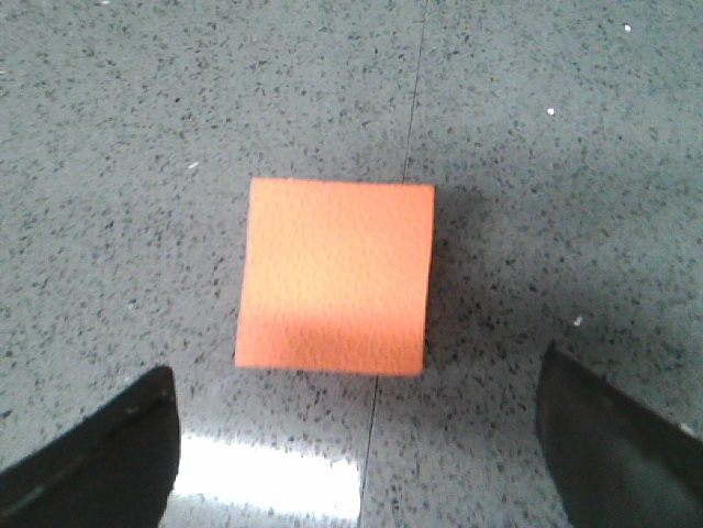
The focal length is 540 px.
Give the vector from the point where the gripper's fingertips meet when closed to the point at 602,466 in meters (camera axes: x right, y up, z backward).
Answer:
(0.039, -0.003, 0.027)

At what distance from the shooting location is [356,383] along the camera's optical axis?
0.733 ft

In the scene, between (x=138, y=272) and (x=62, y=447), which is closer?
(x=62, y=447)

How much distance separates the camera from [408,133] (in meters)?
0.242

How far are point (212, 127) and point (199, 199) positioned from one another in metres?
0.034

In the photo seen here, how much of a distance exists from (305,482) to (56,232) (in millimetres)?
154

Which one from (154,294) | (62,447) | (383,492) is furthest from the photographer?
(154,294)

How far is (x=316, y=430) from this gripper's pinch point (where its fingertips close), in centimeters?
11.3

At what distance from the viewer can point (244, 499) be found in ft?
0.715

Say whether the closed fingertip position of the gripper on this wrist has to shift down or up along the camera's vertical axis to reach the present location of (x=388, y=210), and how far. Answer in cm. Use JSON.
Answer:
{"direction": "up", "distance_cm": 4.5}

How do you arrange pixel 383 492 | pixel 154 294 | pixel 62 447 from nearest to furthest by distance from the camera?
pixel 62 447 → pixel 383 492 → pixel 154 294

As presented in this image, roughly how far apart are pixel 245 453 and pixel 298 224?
0.105 m

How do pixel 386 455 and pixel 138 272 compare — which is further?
pixel 138 272

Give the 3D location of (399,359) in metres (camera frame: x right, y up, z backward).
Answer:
(0.016, -0.033, -0.164)

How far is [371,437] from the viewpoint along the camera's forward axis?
21.9cm

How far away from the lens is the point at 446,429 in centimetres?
21.8

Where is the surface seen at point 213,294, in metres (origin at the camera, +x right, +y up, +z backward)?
(-0.058, -0.019, -0.234)

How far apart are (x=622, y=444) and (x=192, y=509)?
0.611 feet

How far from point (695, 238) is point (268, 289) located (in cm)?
17.8

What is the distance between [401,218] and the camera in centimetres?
17.3

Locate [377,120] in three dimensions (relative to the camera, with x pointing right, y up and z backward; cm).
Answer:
(1.3, 5.9, -24.4)

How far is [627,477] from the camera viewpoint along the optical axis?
8.2 centimetres

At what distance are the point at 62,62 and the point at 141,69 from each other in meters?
0.039

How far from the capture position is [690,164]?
0.231m

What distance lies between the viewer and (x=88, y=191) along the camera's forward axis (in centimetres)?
24.6

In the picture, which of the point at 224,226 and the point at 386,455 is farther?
the point at 224,226

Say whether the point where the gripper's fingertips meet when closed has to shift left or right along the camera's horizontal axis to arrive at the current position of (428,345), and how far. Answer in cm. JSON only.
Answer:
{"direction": "right", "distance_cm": 3.1}
